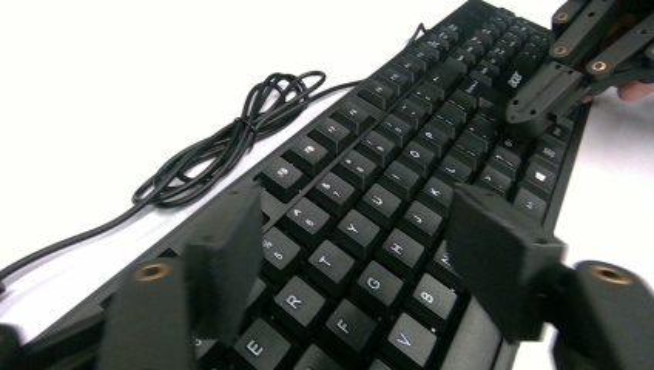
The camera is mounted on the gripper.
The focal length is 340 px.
The range from the camera to the letter keys near (363, 232) is 0.137 metres.
The point at (488, 205) appears at a camera distance of 0.083 metres.
Between the point at (545, 88) and the point at (517, 290), the nearer to the camera turns out to be the point at (517, 290).
The distance from the camera to the point at (221, 315) is 0.069 metres.
Out of the point at (167, 154) and the point at (310, 56), closest to the camera is the point at (167, 154).
Relative to the camera, the point at (406, 125) sits at a depth of 0.181 metres.
